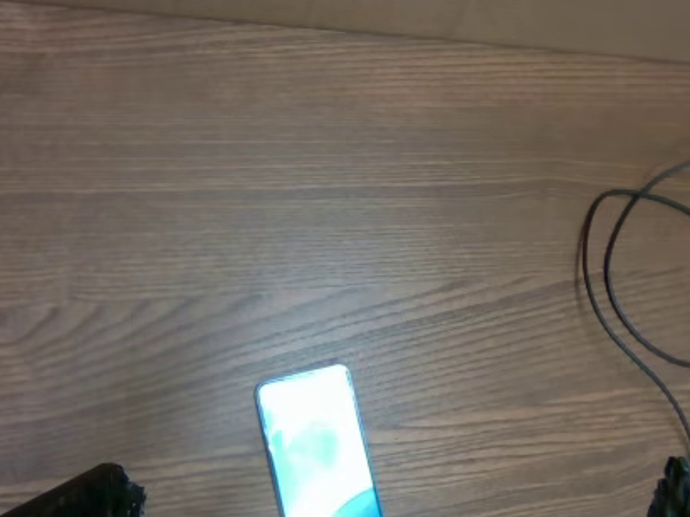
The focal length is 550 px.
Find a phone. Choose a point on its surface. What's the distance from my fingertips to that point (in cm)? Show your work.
Where the fingertips would meet: at (395, 496), depth ≈ 9.5 cm
Phone: at (308, 408), depth ≈ 43.4 cm
Forward = object depth - fingertip depth = 43.4 - 9.5 = 33.9 cm
Right of the fingertips ≈ -7.3 cm
Down from the fingertips ≈ 5.0 cm
Straight-line distance = √(forward² + right² + down²) = √(33.9² + (-7.3)² + 5.0²) = 35.0 cm
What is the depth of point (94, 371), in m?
0.400
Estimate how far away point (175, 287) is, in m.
0.430
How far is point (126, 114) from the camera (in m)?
0.447
